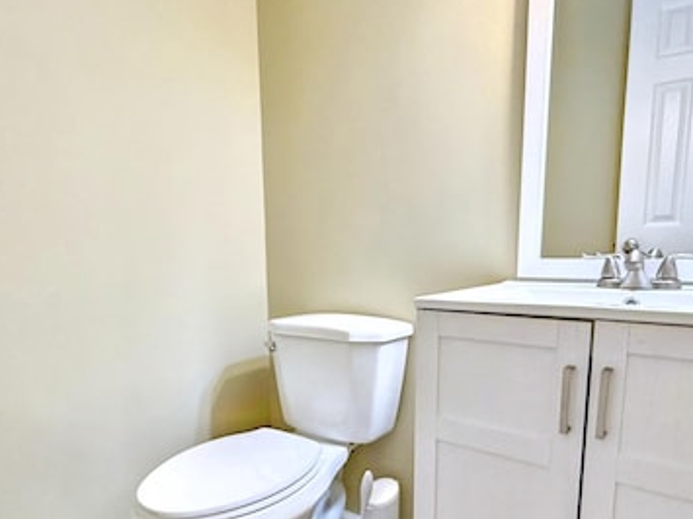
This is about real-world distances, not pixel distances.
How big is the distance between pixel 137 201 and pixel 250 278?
49 centimetres

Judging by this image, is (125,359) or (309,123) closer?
(125,359)

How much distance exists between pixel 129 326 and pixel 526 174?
1.20m

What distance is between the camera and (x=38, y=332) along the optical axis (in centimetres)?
133

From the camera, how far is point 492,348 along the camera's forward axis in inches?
36.6

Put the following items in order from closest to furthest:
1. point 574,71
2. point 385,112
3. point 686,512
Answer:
point 686,512
point 574,71
point 385,112

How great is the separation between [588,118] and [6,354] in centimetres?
155

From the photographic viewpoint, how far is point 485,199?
144cm

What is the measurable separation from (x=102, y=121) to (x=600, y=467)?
1469 mm

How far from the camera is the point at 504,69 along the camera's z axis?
1.41 metres

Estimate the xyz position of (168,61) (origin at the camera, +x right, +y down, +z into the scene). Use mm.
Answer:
(-533, -575, 1654)

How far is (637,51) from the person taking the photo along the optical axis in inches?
49.7

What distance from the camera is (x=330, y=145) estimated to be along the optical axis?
5.74ft

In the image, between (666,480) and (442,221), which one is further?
(442,221)

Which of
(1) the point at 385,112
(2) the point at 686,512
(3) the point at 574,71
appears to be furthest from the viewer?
(1) the point at 385,112

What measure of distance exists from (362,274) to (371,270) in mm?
41

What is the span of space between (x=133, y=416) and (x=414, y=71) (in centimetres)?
132

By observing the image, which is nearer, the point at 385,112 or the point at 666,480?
the point at 666,480

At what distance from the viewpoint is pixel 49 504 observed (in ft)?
4.34

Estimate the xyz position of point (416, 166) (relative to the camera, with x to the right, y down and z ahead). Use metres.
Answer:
(0.21, -0.26, 1.56)

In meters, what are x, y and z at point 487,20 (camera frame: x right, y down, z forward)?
(0.37, -0.60, 1.45)

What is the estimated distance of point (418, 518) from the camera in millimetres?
1024

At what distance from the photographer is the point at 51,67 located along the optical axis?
1.40 m
